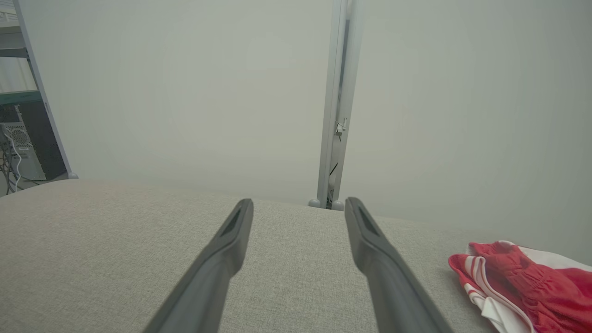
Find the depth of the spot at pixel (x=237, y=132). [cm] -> I'd estimate 70.1 cm.
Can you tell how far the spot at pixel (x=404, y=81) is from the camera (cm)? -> Around 57.7 cm.
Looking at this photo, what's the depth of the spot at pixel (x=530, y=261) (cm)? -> Around 22.6 cm.
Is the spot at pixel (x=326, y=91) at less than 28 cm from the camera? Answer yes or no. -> no
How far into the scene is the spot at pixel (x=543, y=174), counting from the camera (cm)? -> I'd say 56.7 cm.
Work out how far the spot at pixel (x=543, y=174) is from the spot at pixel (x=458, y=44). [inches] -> Around 16.0 in.
